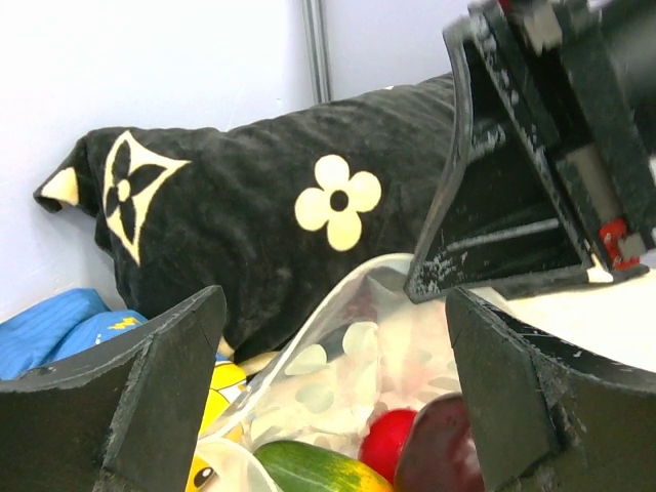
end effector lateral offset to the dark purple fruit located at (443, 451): Right: 6.7 centimetres
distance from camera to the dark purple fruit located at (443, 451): 24.4 centimetres
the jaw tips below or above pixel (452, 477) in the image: Above
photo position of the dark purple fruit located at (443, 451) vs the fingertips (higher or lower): Lower
